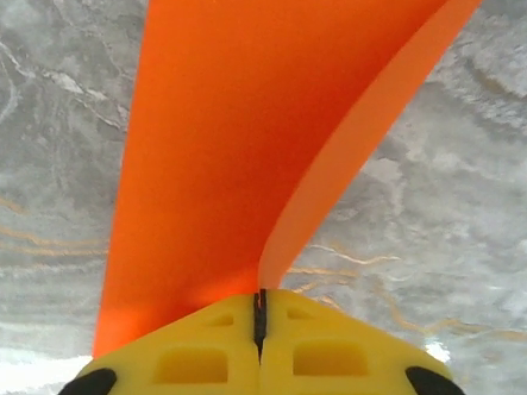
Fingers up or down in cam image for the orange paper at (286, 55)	up
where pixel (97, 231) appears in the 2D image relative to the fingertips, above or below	above
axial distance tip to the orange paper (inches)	2
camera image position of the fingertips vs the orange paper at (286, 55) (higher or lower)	lower
